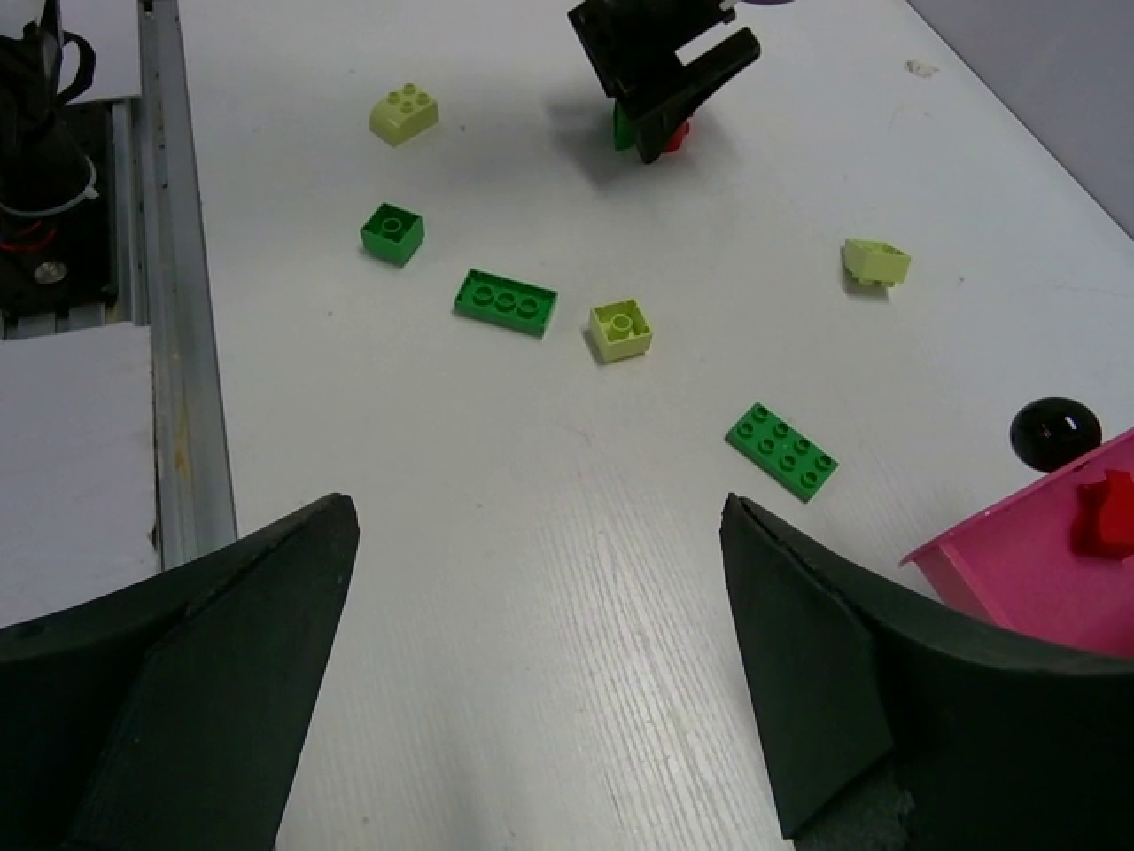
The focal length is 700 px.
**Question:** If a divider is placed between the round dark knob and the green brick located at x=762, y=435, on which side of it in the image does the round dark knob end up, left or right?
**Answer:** right

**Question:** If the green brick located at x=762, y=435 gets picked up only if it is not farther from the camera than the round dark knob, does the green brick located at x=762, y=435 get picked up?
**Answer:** no

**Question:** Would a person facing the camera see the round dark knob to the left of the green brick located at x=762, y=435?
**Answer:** yes

